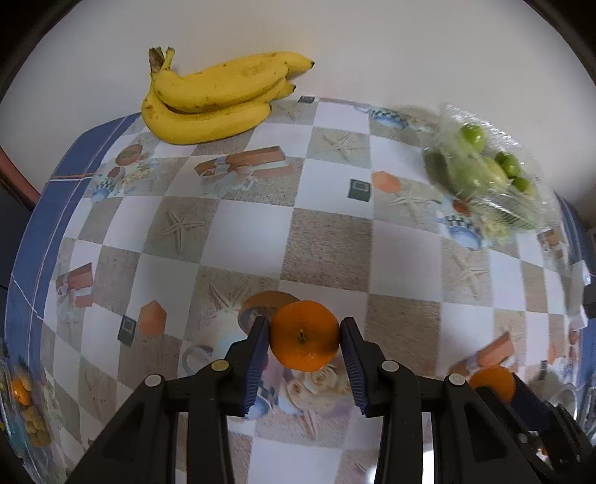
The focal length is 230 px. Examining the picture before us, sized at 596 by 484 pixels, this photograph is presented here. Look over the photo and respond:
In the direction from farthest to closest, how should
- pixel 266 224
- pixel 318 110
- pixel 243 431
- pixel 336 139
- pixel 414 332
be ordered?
1. pixel 318 110
2. pixel 336 139
3. pixel 266 224
4. pixel 414 332
5. pixel 243 431

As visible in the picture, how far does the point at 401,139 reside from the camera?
23.0 cm

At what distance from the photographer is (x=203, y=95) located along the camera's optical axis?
0.580ft

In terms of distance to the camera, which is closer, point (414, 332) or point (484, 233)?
point (414, 332)

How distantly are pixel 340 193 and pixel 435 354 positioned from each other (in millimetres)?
160

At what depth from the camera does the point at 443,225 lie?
0.614 feet

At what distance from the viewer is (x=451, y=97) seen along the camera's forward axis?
0.667 feet

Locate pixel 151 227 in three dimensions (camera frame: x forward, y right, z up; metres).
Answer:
(0.184, -0.144, 0.033)

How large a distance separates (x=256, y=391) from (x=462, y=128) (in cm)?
33.1

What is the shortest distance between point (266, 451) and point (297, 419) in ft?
0.12

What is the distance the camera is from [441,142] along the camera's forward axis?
190mm

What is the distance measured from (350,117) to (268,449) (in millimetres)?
351

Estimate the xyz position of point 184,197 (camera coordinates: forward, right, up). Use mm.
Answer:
(195, -113, 62)

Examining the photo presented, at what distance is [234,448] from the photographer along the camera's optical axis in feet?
0.41

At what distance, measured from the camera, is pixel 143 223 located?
0.19 metres

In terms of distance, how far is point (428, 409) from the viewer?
2.47 inches

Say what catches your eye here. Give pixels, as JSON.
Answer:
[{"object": "plate", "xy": [18, 408]}]

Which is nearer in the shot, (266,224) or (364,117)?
(266,224)
